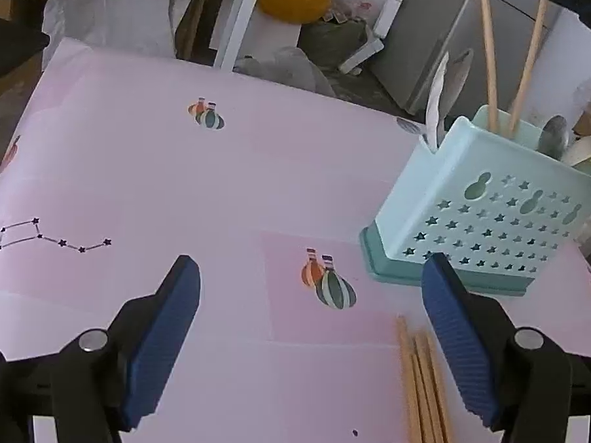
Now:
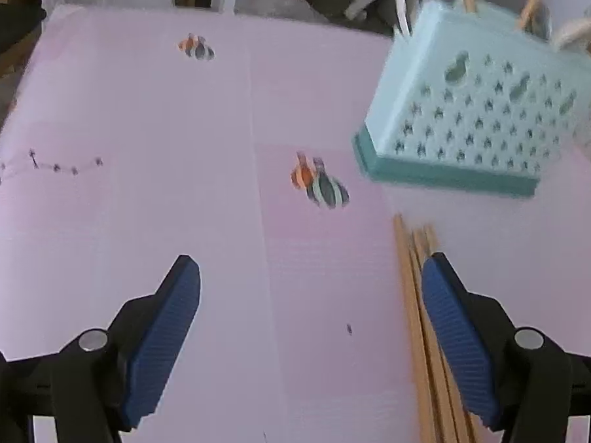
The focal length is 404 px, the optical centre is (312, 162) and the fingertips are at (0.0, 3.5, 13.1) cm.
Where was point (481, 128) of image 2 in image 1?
[488, 237]
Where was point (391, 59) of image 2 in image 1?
[412, 165]
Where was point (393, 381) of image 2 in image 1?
out of view
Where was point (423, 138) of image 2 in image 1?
[433, 245]
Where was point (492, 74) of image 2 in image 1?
[508, 190]
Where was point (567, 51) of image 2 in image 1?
[580, 168]
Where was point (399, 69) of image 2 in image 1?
[420, 179]
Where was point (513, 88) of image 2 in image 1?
[525, 202]
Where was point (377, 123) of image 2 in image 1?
[390, 227]
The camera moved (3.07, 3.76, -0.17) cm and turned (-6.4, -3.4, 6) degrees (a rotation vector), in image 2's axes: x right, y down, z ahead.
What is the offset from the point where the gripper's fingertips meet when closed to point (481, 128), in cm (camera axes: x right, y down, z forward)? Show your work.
In image 1: (488, 237)
Lens distortion: too large to triangulate
Depth ≈ 29.6 cm
Right of the camera ≈ 13.2 cm
Down from the camera ≈ -2.7 cm
From the fingertips = (right, down, depth) − fingertips = (13.2, -2.7, 29.6) − (0.0, 3.5, 13.1) = (13.2, -6.2, 16.5) cm
Would the fingertips close on that exact spot? no
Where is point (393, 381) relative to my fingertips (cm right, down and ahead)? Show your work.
In image 1: out of view, so can't triangulate
Depth ≈ 19.0 cm
Right of the camera ≈ 4.3 cm
Down from the camera ≈ 11.7 cm
From the fingertips = (right, down, depth) − fingertips = (4.3, 11.7, 19.0) − (0.0, 3.5, 13.1) = (4.3, 8.2, 5.9) cm
Would the fingertips close on that exact spot? no
